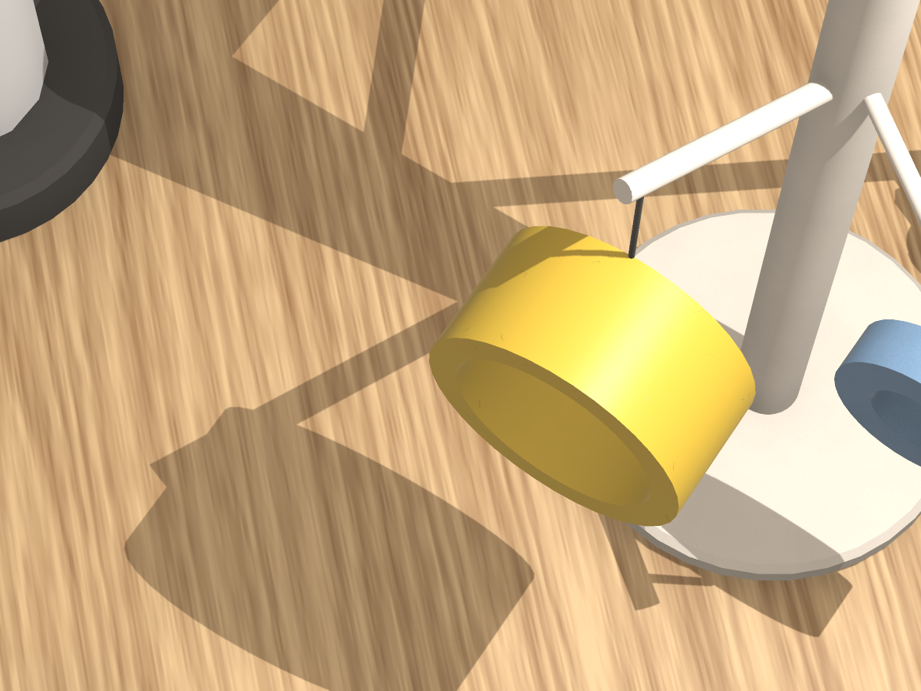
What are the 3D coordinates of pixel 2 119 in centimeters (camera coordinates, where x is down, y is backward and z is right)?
(-9.1, -115.2, -18.5)

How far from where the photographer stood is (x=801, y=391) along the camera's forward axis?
1.14 m

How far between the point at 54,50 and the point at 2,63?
2.39 inches

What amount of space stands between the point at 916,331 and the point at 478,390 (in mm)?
147

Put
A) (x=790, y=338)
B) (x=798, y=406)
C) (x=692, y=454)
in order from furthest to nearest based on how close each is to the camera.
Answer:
(x=798, y=406)
(x=790, y=338)
(x=692, y=454)

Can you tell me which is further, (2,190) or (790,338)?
(2,190)

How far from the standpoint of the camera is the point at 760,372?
3.628 feet

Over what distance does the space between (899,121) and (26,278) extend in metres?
0.37

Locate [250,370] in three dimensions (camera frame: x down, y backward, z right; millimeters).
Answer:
(10, -1160, -85)

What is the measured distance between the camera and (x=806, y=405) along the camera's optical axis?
114.2cm

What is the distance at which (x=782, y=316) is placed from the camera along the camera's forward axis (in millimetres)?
1054

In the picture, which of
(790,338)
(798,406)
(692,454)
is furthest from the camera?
(798,406)

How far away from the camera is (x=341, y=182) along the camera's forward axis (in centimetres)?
119.5

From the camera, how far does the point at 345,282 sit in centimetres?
117.6

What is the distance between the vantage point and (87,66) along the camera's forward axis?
1176mm

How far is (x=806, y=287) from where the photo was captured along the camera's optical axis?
102.9 centimetres

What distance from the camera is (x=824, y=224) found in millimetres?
981

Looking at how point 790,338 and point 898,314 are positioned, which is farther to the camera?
point 898,314

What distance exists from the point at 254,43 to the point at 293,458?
0.19 metres

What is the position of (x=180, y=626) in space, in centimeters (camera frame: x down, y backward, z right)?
(11.0, -111.7, -10.9)

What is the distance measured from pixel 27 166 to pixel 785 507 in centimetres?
33.4

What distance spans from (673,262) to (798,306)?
12.9 centimetres
